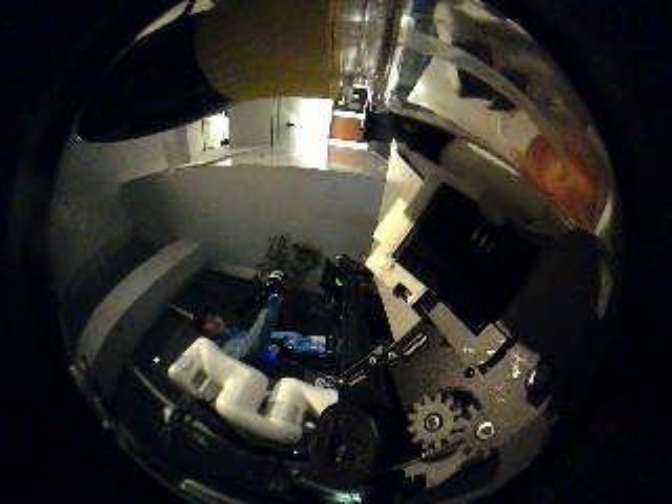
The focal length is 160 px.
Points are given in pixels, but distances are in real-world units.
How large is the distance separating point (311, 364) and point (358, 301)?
0.487 meters

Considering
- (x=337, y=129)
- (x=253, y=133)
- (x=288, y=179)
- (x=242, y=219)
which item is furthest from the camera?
(x=337, y=129)

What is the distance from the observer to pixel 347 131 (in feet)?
11.818

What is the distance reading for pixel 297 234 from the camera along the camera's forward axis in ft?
6.614

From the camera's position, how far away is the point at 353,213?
181.1 centimetres

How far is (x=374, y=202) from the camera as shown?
172.1 cm

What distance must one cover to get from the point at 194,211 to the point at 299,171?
1903 millimetres

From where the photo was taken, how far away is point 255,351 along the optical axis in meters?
0.671

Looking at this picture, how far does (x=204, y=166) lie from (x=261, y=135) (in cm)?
180.3

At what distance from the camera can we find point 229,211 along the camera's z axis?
1.922 metres

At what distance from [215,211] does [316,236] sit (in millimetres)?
1562

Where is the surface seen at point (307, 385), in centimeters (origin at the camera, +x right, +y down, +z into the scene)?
(-6.6, 34.7, 31.5)

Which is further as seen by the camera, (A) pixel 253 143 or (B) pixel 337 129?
(B) pixel 337 129

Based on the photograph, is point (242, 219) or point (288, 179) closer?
point (288, 179)

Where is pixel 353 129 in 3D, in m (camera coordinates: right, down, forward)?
(0.529, -3.166, 3.558)

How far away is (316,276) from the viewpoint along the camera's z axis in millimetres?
2321

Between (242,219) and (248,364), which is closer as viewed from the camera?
(248,364)

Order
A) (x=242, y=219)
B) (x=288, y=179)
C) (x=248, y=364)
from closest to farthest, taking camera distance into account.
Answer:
(x=248, y=364) → (x=288, y=179) → (x=242, y=219)

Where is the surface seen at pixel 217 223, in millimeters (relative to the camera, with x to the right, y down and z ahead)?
(-1771, -372, 2045)

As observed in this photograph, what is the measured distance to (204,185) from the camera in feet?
5.745

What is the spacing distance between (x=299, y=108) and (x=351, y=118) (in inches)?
54.54

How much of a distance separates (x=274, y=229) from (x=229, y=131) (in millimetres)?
3055

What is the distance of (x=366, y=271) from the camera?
1079mm
